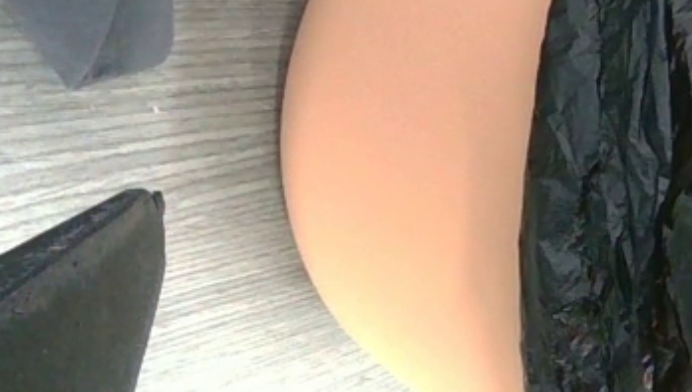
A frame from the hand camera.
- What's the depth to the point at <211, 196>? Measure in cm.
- roughly 26.0 centimetres
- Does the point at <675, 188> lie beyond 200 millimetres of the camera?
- no
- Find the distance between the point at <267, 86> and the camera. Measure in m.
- roughly 0.259 metres
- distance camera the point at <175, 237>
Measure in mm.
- roughly 256 millimetres
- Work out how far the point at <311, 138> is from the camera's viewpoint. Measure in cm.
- roughly 23.3 centimetres
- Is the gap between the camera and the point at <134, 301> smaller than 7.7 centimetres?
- no
